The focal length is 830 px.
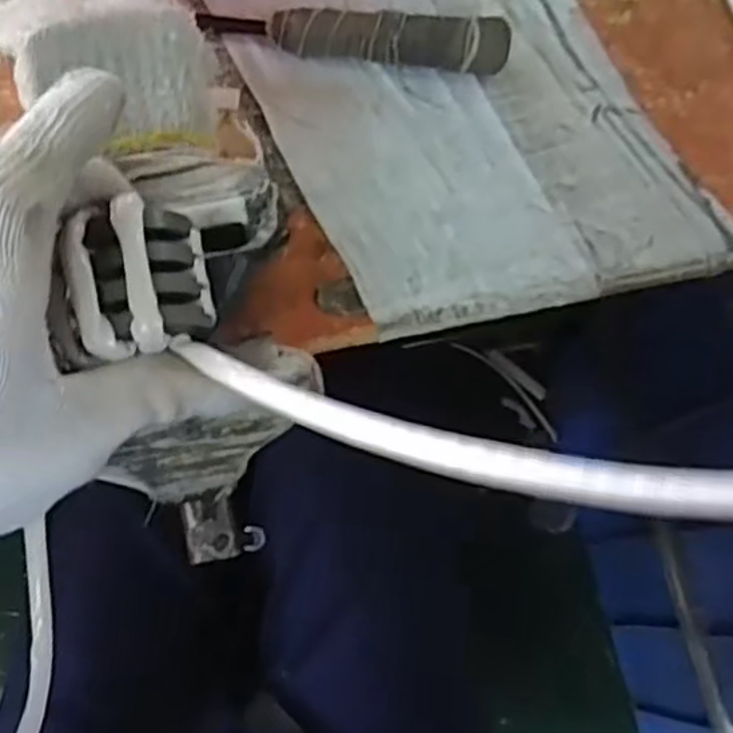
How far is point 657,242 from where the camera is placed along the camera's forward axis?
1.632 feet

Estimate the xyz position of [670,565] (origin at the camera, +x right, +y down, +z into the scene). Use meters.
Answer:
(0.353, 0.240, 1.033)

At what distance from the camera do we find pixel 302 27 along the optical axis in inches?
18.78

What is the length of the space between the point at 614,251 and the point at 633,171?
2.09 inches

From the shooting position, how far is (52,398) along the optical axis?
9.94 inches

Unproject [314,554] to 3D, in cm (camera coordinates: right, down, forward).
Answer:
(-3.6, 12.2, 53.0)

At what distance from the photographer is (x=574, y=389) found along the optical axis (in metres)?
1.273

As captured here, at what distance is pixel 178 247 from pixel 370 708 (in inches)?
13.66

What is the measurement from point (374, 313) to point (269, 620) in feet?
0.736

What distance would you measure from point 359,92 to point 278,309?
143 mm

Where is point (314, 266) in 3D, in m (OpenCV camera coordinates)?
(-0.031, -0.054, 0.460)

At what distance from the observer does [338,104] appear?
0.492 m

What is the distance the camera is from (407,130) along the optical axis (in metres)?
0.494

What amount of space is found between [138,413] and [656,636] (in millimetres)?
1140

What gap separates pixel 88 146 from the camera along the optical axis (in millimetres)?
246

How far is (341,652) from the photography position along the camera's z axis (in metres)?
0.516

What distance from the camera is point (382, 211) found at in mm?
478
